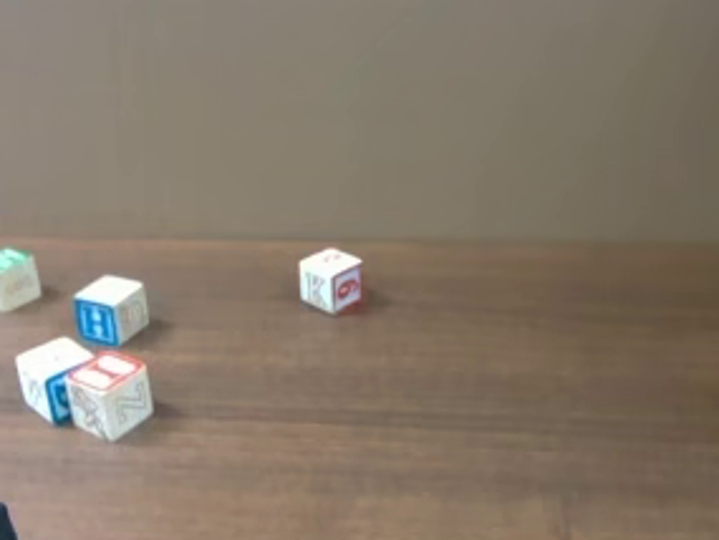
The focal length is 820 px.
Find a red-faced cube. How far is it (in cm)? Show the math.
Location: (329, 271)
Edge pixels: (331, 248), (331, 311)
Span in the image = 311 - 248 = 63 px
Real span ≈ 4.1 cm
Depth = focal length * real span / span in the image = 820 * 4.1 / 63 = 53.4 cm
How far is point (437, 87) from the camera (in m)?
0.593
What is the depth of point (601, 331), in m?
0.513
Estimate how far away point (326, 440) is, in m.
0.412
